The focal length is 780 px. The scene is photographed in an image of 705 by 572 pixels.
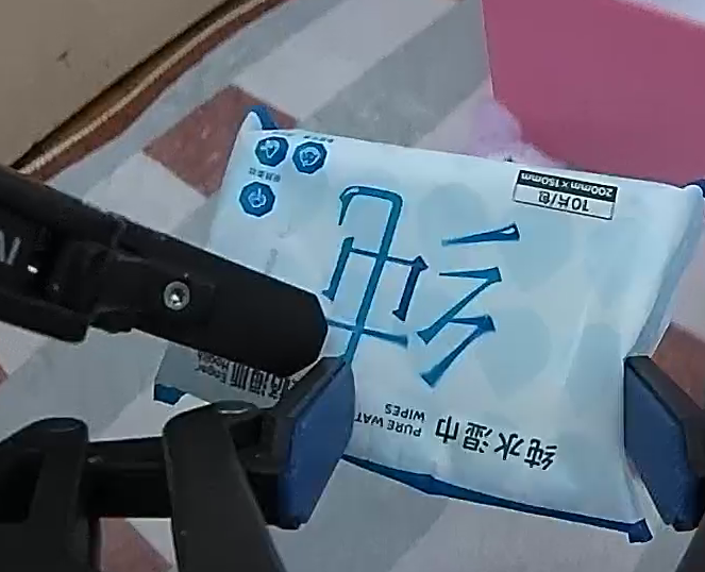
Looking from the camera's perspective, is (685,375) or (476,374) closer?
(476,374)

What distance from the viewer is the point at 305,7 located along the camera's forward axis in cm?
48.2

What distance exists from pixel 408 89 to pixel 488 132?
0.188 feet

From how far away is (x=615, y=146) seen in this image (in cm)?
32.6

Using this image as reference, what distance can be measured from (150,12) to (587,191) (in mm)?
404

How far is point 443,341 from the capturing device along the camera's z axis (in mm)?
135

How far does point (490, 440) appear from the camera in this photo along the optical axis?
12.9 centimetres

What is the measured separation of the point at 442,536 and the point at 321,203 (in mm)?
164

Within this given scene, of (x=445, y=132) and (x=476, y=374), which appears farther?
(x=445, y=132)

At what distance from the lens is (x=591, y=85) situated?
1.008 feet

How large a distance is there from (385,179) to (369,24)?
341 mm

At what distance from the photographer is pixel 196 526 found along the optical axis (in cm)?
7.2

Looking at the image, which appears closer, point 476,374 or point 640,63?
point 476,374

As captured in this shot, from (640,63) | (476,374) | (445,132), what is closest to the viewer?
(476,374)

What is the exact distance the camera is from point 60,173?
427mm

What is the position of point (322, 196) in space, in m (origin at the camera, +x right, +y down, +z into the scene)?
(-0.006, -0.017, 0.151)

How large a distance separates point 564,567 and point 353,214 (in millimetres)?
168

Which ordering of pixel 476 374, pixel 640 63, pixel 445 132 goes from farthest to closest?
pixel 445 132, pixel 640 63, pixel 476 374

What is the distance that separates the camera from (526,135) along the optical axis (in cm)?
36.3

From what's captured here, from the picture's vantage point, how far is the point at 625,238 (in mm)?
126

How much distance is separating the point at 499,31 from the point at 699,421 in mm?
264

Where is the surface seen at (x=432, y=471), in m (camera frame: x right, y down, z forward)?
(0.013, 0.032, 0.133)

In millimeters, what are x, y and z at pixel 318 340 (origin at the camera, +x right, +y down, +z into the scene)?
(-6, 10, 141)
